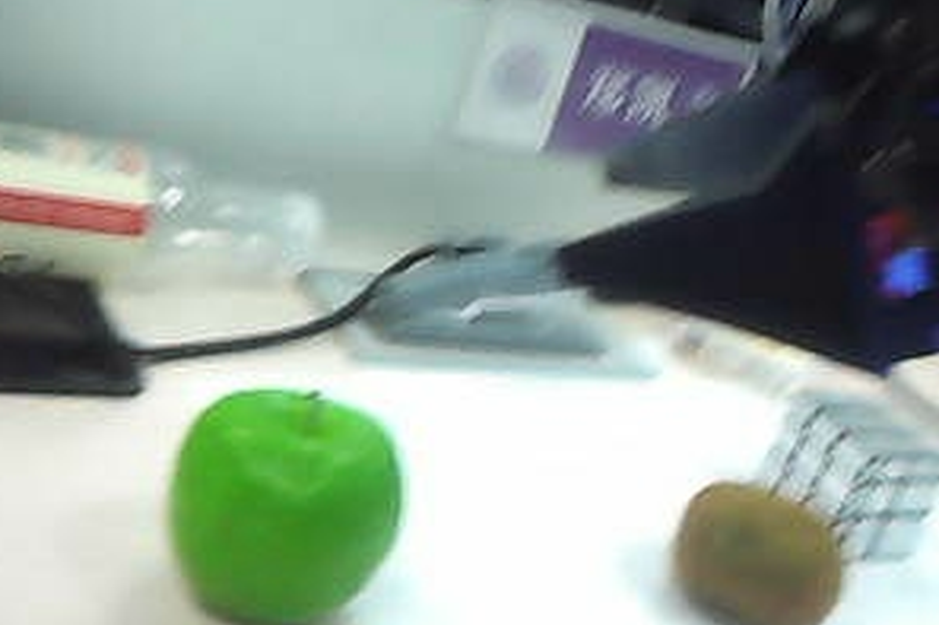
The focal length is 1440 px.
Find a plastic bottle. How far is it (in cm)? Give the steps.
Pixel: (17, 195)
Edge pixels: (90, 279), (113, 141)
Size in the image = sqrt((113 - 90)**2 + (279 - 141)**2) = 140 px
Real size ~ 6.3 cm
Depth = focal length * real size / size in the image = 1440 * 6.3 / 140 = 64.8 cm
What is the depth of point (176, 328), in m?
0.658
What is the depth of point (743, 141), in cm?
41.2
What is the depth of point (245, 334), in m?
0.678
